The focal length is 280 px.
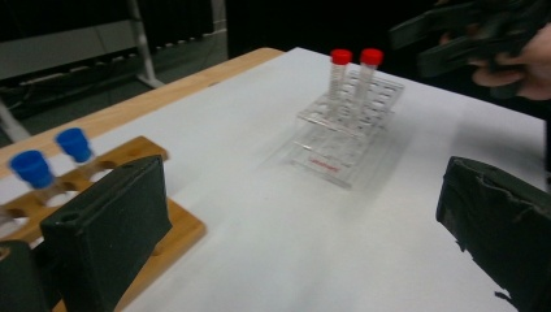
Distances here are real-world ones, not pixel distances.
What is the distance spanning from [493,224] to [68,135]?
0.218 m

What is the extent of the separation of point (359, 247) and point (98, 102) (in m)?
1.783

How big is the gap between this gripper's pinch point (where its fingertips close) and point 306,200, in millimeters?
201

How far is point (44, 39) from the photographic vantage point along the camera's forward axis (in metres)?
1.327

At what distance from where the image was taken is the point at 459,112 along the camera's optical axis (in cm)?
47.9

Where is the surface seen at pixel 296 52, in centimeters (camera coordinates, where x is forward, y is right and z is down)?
(66.5, 5.1, -24.5)

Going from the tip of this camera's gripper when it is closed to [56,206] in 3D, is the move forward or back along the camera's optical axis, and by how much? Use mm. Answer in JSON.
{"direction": "forward", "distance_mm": 67}

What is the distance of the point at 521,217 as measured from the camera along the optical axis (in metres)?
0.062

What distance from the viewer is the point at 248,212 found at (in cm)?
29.2

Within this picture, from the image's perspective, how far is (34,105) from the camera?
5.060ft

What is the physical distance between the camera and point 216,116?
43.1 centimetres

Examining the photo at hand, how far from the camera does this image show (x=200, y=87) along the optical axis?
54.2 cm

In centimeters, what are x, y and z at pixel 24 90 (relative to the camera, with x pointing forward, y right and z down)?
(159.7, -143.3, -37.7)

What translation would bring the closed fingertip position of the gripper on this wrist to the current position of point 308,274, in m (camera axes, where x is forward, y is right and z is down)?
(0.129, 0.019, 0.095)

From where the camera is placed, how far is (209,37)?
2.594 m

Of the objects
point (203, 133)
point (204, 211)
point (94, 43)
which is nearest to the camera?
point (204, 211)

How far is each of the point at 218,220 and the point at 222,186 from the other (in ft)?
0.154

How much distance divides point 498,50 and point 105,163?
33.3cm

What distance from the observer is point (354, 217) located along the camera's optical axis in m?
0.294

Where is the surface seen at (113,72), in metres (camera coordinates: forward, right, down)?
(1.914, -1.104, -0.575)

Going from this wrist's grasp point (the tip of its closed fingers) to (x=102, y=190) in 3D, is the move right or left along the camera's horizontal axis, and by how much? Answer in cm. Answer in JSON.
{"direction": "left", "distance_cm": 5.2}

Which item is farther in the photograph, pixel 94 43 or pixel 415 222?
pixel 94 43

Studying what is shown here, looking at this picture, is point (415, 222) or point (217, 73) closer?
point (415, 222)

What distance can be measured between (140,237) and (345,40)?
116.6 centimetres

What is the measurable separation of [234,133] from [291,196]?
0.457ft

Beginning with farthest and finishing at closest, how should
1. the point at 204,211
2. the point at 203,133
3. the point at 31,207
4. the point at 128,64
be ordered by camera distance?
the point at 128,64 → the point at 203,133 → the point at 204,211 → the point at 31,207

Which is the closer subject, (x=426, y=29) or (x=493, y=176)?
(x=493, y=176)
